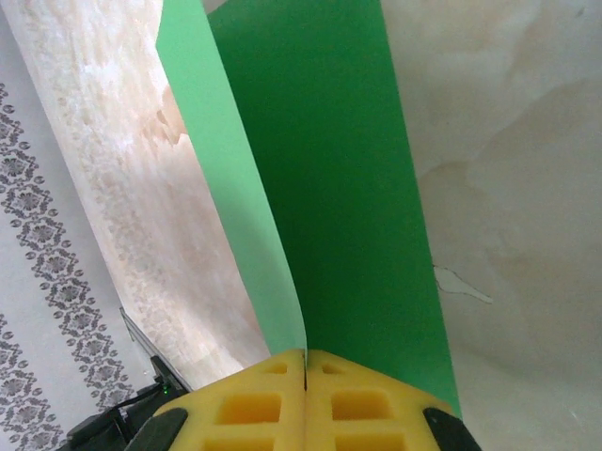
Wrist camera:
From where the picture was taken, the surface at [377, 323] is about 10 centimetres away.
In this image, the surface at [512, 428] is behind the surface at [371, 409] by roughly 2 centimetres.
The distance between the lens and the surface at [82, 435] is 41 centimetres.
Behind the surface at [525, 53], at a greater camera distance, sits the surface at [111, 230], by 42 centimetres.
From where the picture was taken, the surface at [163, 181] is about 24 centimetres away.
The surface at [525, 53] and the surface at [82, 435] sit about 52 centimetres from each other.
